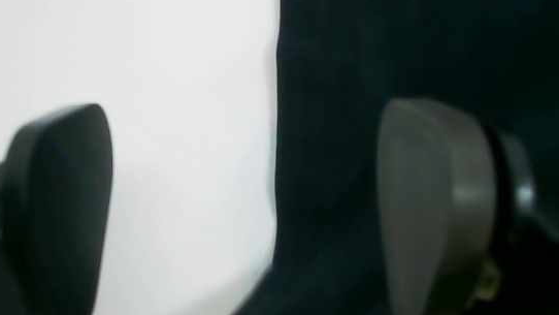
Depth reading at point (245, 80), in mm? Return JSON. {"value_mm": 258}
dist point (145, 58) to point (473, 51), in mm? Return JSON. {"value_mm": 155}
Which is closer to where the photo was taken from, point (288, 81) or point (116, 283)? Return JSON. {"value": "point (288, 81)"}
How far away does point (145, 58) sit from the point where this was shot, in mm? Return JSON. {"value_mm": 281}
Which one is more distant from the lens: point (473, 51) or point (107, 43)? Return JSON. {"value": "point (107, 43)"}
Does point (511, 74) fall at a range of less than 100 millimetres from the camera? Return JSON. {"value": false}
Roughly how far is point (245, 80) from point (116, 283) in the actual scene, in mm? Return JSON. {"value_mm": 133}
